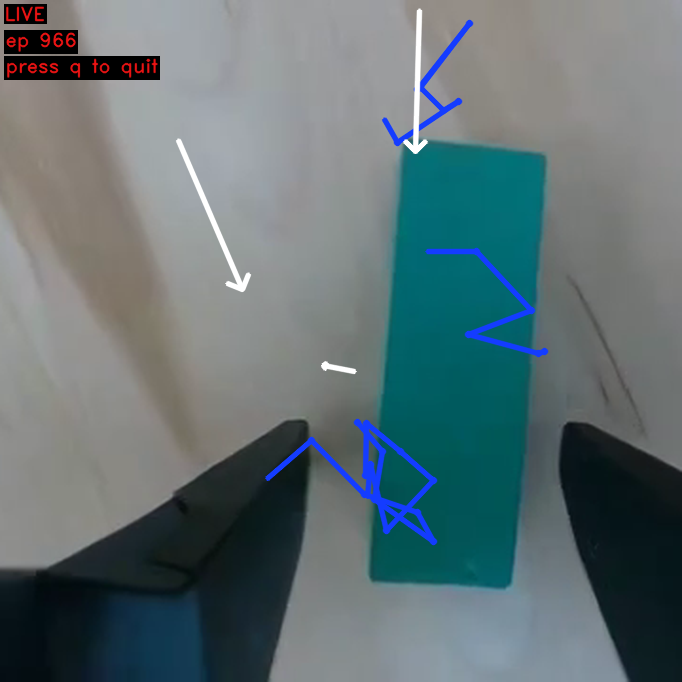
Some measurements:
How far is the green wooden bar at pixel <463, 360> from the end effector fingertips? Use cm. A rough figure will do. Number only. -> 2
